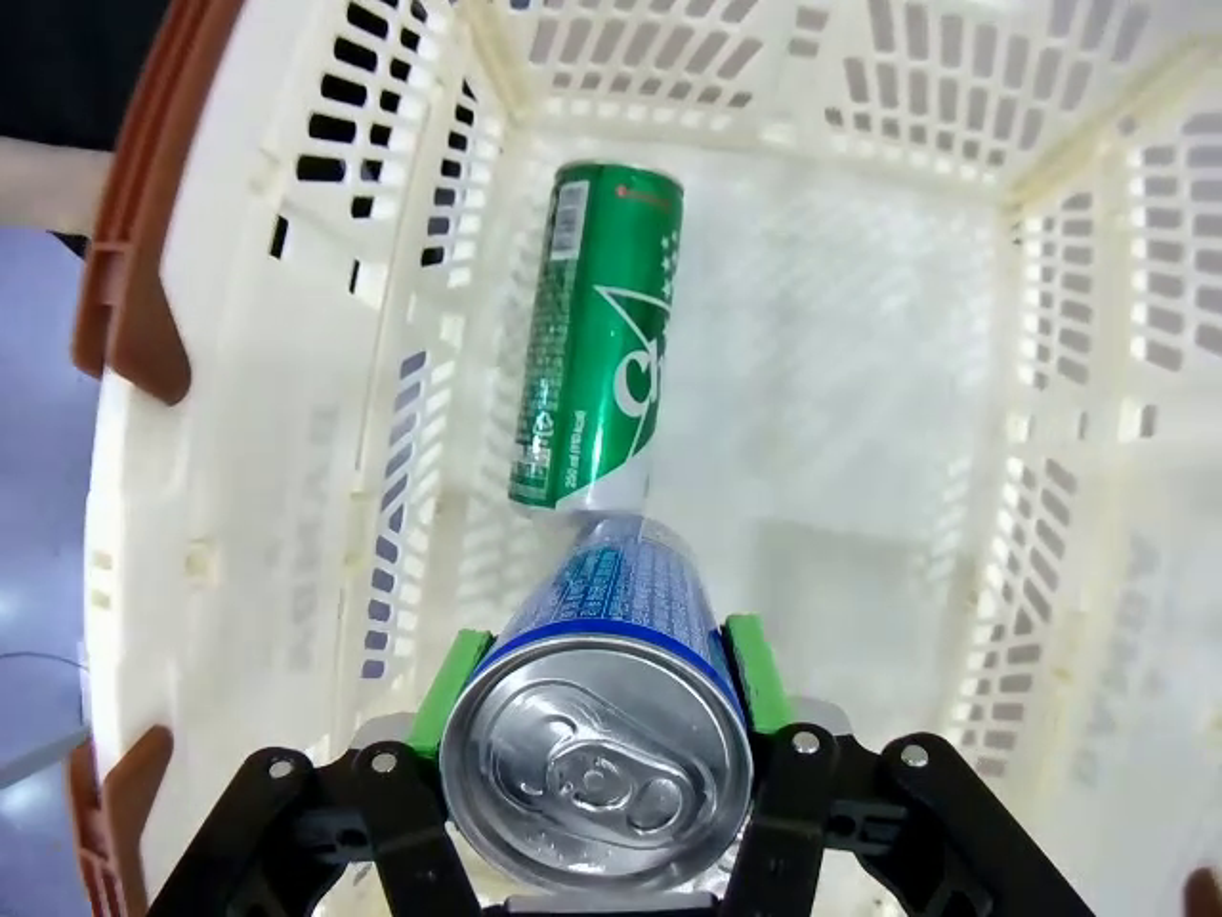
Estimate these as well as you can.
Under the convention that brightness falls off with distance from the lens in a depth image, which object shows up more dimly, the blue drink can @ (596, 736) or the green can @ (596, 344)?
The green can.
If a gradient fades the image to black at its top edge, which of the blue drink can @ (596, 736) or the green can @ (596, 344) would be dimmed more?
The green can.
